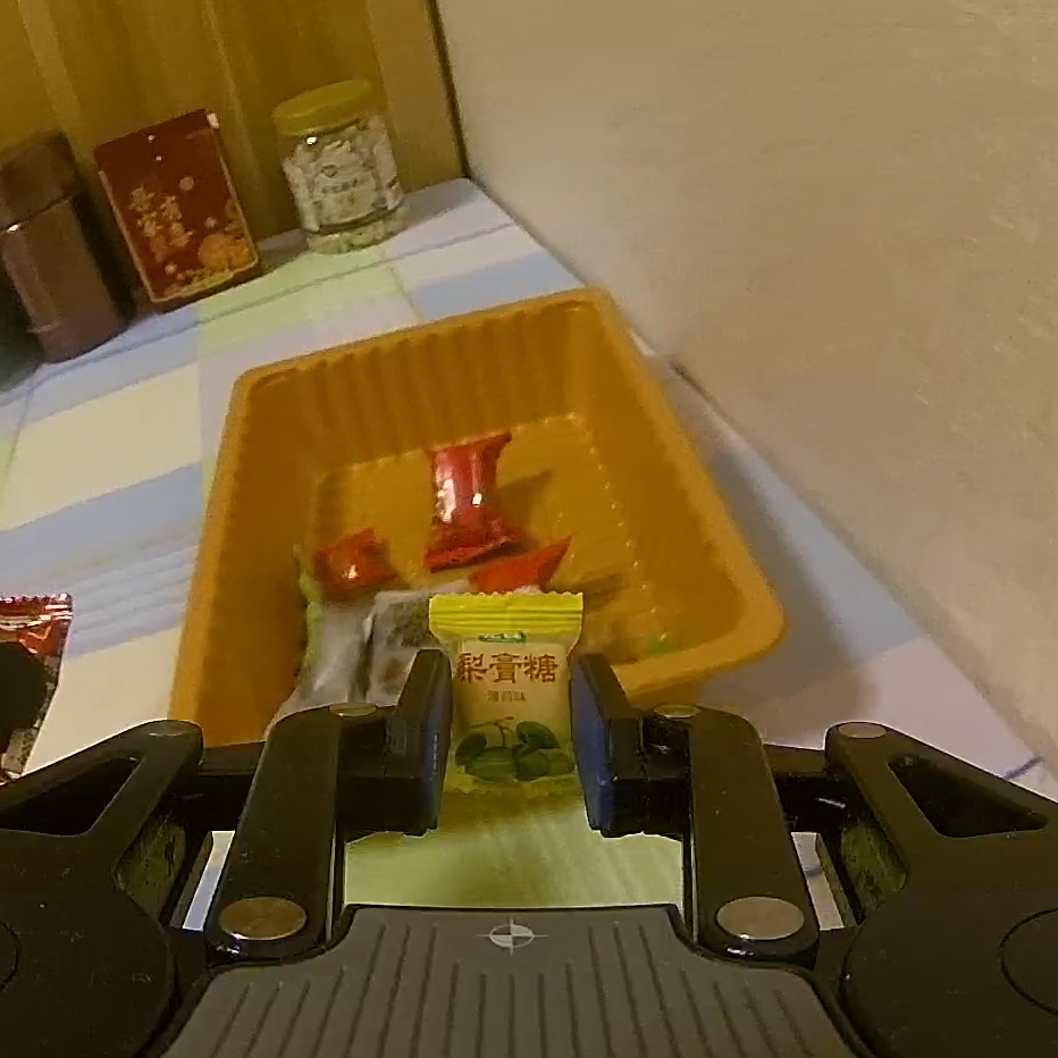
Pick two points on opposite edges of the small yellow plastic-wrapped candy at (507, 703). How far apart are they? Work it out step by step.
True size ≈ 3.3 cm
Opposite edges: (506, 595), (508, 783)
Apparent size = √((508 - 506)² + (783 - 595)²) = 188 px
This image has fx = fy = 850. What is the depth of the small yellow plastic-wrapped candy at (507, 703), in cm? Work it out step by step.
Distance = focal length · true size / apparent size = 850 · 3.3 / 188 = 14.9 cm
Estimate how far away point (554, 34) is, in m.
0.510
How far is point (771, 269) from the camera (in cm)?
37.1
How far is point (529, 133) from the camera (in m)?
0.636
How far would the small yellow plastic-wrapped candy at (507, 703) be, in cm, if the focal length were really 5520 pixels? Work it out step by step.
Distance = focal length · true size / apparent size = 5520 · 3.3 / 188 = 96.9 cm
